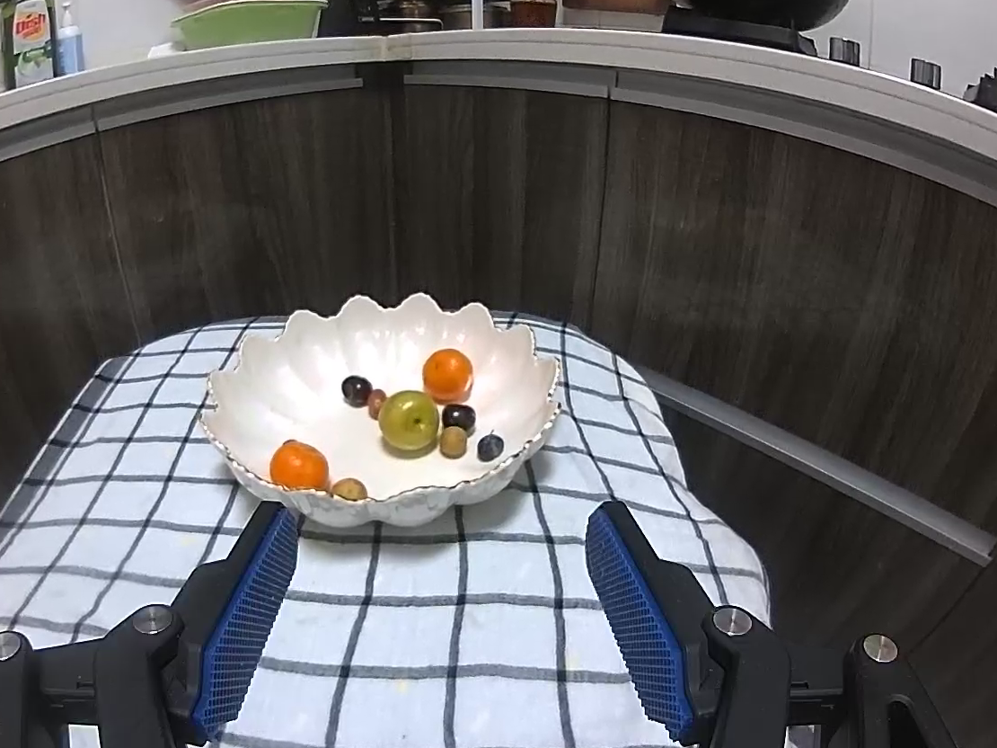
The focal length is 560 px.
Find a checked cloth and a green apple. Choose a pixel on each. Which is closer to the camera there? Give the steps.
Checked cloth: pixel (434, 640), depth ≈ 29.9 cm
Green apple: pixel (409, 422), depth ≈ 42.2 cm
Depths: 29.9 < 42.2
Closer: checked cloth
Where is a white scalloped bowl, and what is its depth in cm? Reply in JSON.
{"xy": [290, 379], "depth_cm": 50.5}
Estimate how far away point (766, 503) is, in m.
0.560
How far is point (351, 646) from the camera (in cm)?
29.4
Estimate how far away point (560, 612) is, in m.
0.311
